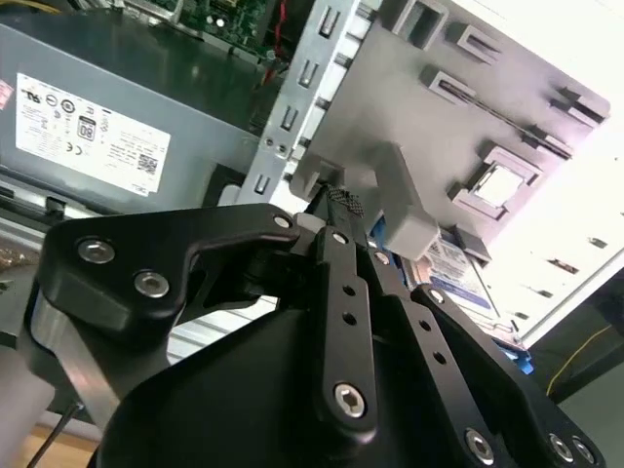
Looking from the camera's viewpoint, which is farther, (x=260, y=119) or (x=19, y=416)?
(x=19, y=416)

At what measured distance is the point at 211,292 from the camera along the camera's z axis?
10.1cm

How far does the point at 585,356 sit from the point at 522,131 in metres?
1.81

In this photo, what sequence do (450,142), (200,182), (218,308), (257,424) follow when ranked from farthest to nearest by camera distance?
(450,142), (200,182), (218,308), (257,424)

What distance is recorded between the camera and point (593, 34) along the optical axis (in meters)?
0.31

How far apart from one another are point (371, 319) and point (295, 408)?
4.7 cm

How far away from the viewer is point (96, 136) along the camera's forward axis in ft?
0.67

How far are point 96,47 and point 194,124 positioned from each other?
6.9cm

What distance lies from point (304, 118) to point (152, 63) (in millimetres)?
105

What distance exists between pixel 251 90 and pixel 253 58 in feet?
0.25

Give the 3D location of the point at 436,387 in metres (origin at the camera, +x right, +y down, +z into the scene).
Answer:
(0.024, 0.030, 0.074)

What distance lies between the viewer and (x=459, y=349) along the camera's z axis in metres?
0.10

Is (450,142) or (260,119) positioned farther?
(450,142)

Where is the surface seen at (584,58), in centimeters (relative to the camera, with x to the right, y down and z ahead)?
(22.7, -14.4, 31.6)

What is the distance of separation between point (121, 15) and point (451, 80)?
0.820 ft

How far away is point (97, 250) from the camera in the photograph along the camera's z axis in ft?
0.24

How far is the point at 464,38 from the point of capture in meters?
0.29

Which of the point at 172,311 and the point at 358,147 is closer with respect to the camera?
the point at 172,311

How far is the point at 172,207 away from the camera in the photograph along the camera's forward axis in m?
0.22

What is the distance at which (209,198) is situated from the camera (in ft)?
0.69

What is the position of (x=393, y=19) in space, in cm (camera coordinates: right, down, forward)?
(6.3, -16.1, 28.9)

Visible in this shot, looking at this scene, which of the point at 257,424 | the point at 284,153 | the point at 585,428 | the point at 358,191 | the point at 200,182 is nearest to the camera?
the point at 257,424

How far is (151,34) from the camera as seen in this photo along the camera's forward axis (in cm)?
26.3
